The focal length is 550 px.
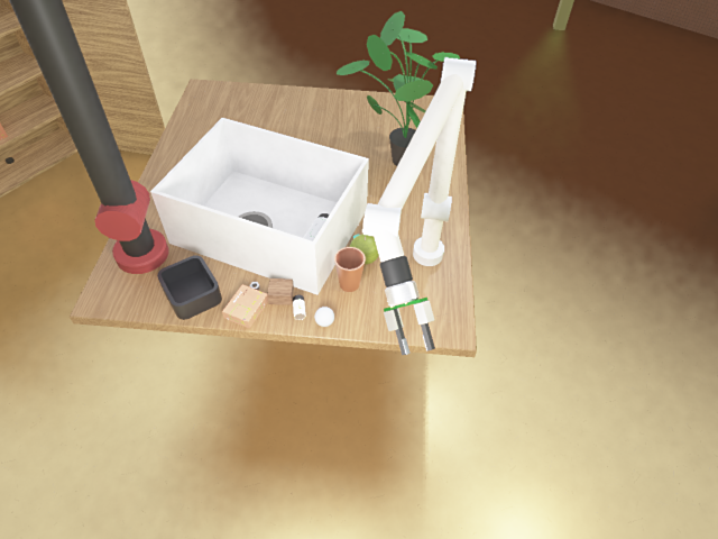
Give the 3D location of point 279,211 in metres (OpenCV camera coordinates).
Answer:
(-0.204, -0.149, 1.432)

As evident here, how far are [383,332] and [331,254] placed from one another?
218 mm

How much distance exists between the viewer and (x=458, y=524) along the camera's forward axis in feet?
5.047

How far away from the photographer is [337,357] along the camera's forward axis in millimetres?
1870

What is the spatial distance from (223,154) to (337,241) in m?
0.422

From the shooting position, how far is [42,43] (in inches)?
34.73

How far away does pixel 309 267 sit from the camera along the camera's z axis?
120.3cm

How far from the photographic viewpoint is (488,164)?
2.526 meters

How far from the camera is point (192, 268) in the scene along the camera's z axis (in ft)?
4.218

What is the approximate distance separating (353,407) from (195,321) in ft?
2.352

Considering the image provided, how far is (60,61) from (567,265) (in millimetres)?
1826

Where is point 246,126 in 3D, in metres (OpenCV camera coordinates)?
(-0.281, -0.357, 1.385)

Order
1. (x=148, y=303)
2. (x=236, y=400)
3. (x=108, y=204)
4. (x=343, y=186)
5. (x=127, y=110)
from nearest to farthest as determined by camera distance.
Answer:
(x=108, y=204)
(x=148, y=303)
(x=343, y=186)
(x=236, y=400)
(x=127, y=110)

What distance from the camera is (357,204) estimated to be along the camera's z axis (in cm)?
134.6

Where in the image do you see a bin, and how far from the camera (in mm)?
[190, 285], 1273 mm

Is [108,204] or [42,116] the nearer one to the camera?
[108,204]

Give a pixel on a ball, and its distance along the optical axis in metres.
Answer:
(324,317), 1.182 metres

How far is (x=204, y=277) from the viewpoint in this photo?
50.74 inches

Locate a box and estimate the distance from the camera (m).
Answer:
(245,305), 1.211 m

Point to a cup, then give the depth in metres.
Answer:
[349, 261], 1.266 metres

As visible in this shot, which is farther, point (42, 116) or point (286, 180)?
point (42, 116)
